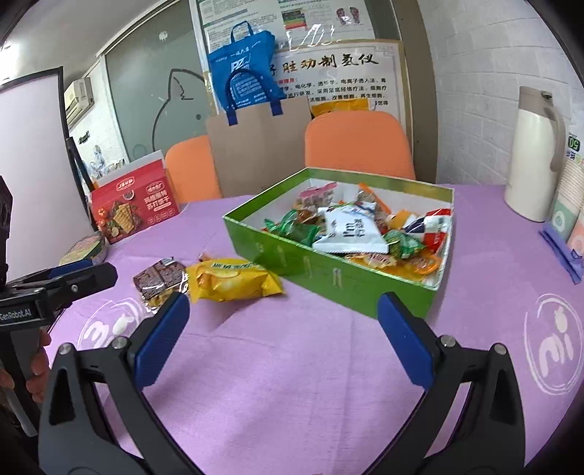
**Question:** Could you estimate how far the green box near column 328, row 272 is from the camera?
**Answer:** 21 cm

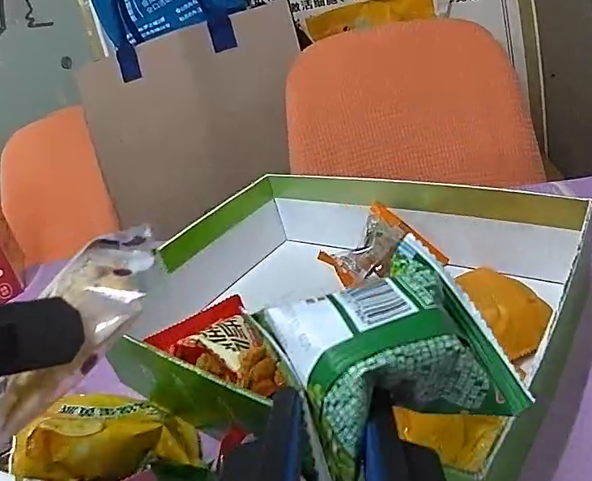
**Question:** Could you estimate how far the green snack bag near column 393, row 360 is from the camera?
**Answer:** 10 cm

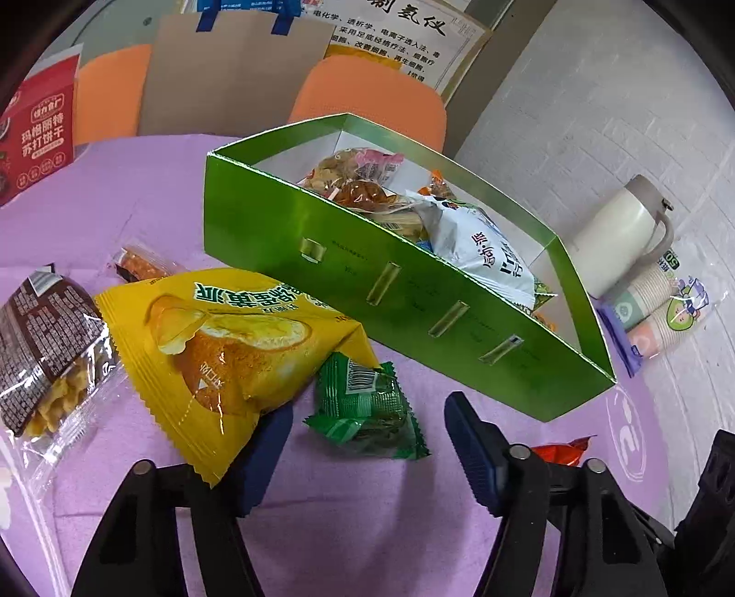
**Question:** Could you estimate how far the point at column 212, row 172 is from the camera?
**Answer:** 11 cm

